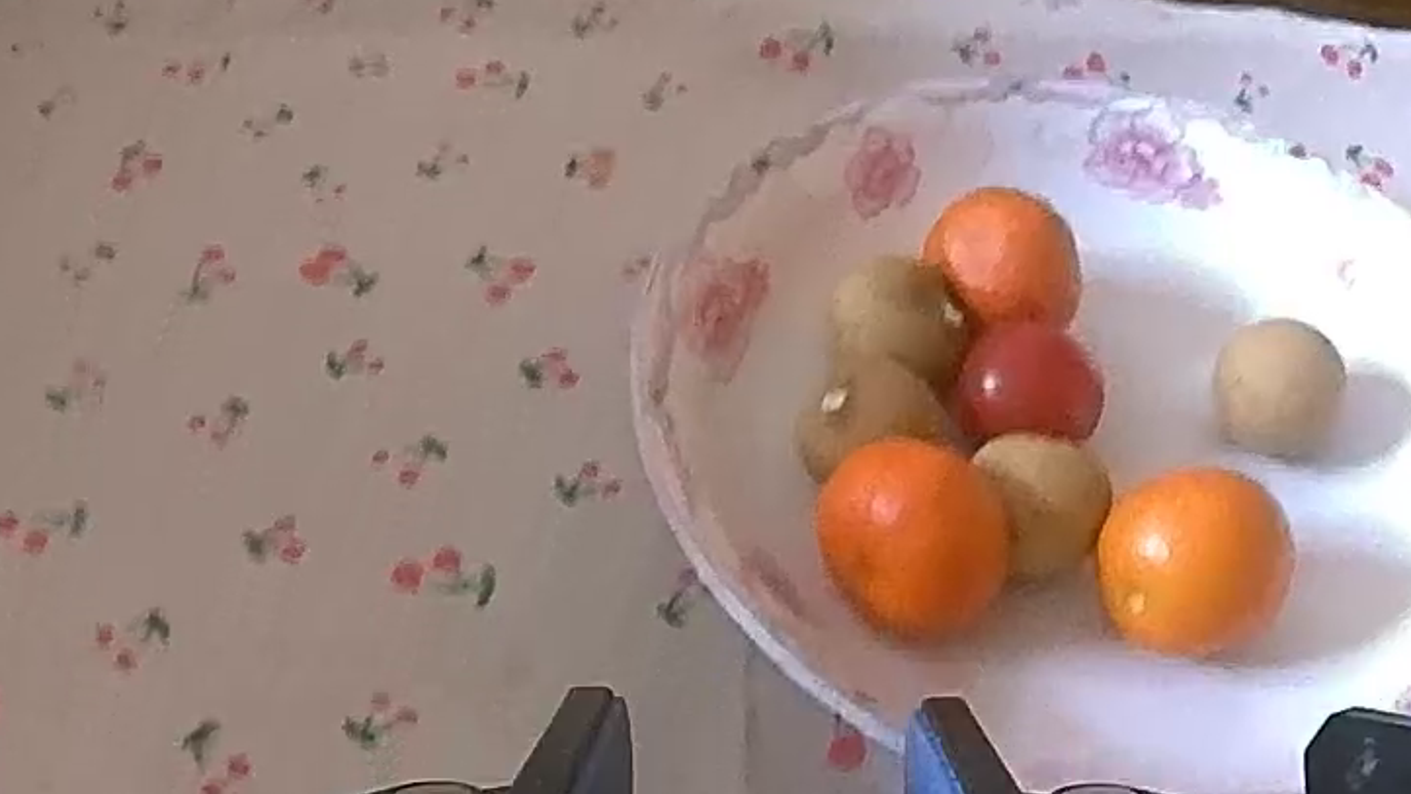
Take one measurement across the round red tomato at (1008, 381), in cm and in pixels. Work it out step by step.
Actual size ~ 2.8 cm
Edge pixels: (957, 381), (1101, 381)
Apparent size = 1101 - 957 = 144 px
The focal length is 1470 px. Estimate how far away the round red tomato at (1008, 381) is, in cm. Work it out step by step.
Distance from the camera = focal length * actual size / apparent size = 1470 * 2.8 / 144 = 28.6 cm
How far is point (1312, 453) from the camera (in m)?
0.294
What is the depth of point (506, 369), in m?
0.300
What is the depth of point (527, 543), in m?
0.271
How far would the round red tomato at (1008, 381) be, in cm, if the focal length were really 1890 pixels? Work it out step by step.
Distance from the camera = focal length * actual size / apparent size = 1890 * 2.8 / 144 = 36.8 cm
